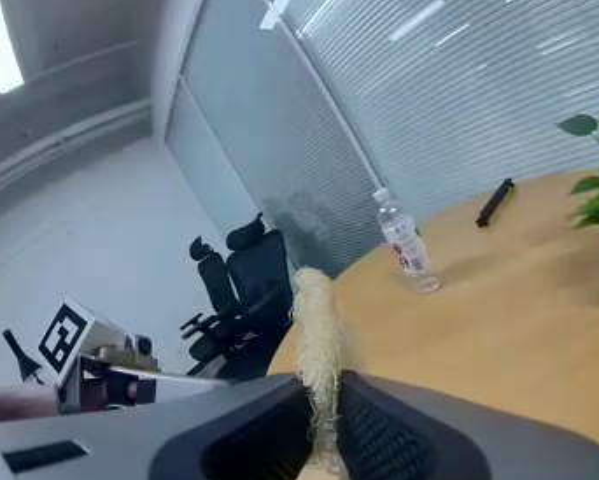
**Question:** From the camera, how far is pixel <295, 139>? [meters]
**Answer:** 1.452 m

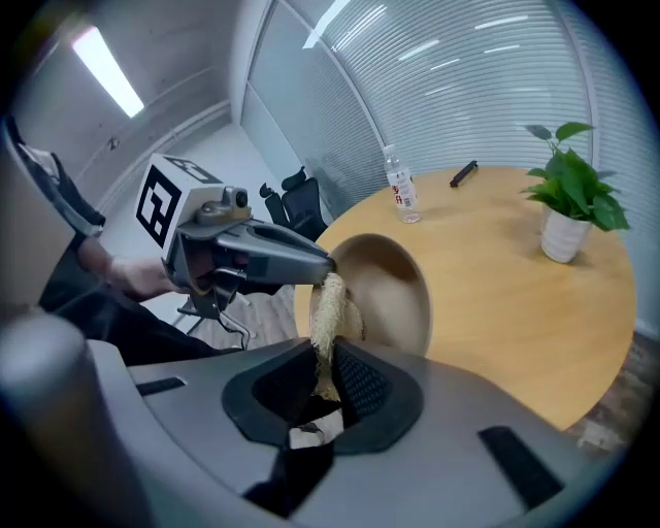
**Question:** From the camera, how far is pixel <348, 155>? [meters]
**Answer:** 1.180 m

